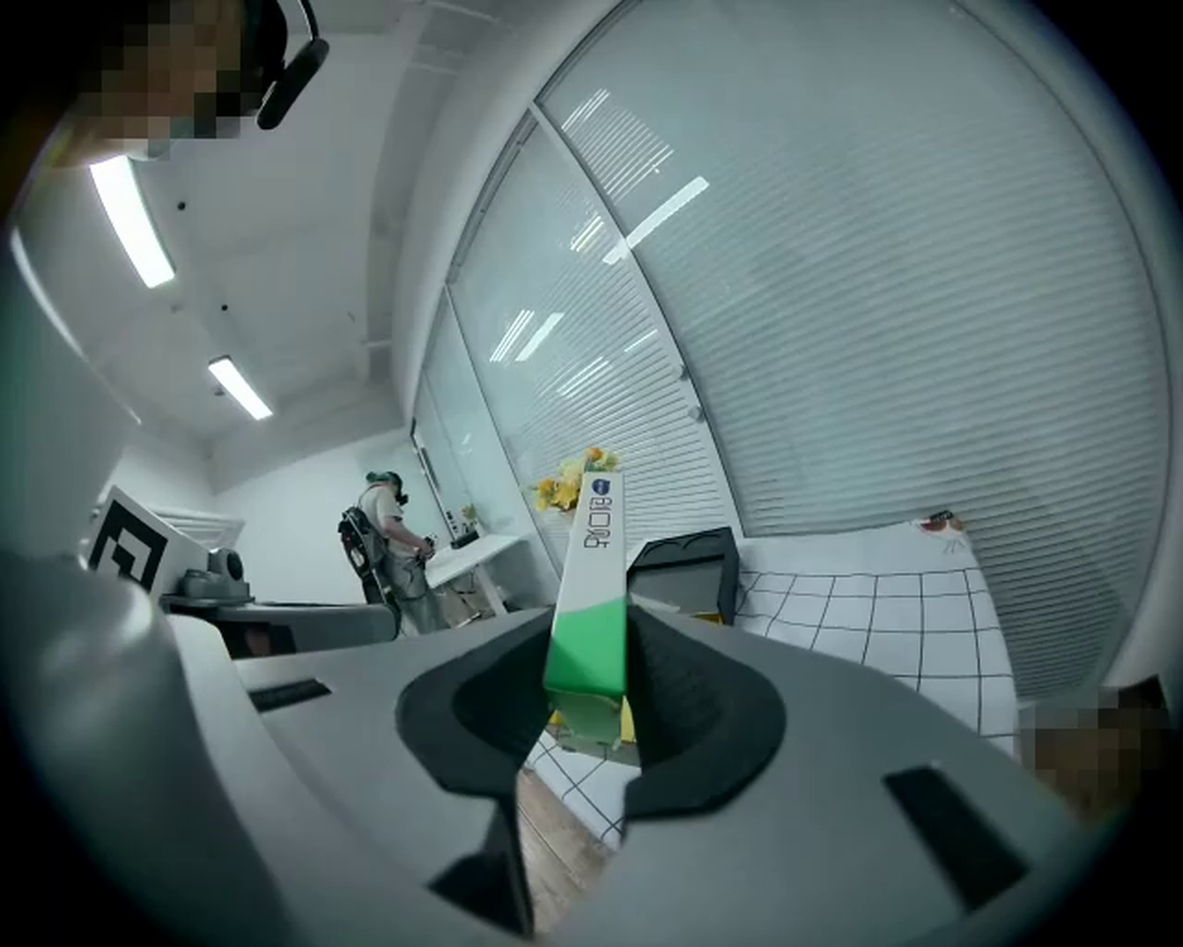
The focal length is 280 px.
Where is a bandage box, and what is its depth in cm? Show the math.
Location: (588, 594)
Edge pixels: (554, 607), (625, 608)
Apparent size = sqrt((625 - 554)^2 + (608 - 607)^2) = 71 px
Actual size: about 2.5 cm
Distance from the camera = focal length * actual size / apparent size = 280 * 2.5 / 71 = 9.9 cm
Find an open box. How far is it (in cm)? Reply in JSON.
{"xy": [686, 565], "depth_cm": 50.7}
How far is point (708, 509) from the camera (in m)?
0.72
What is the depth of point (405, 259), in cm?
169.5
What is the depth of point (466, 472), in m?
2.07
